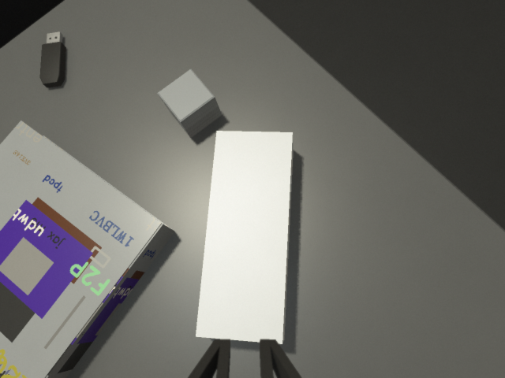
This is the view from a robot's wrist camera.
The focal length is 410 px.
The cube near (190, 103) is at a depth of 293mm.
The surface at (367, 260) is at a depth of 280mm.
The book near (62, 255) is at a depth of 274mm.
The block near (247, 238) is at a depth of 260mm.
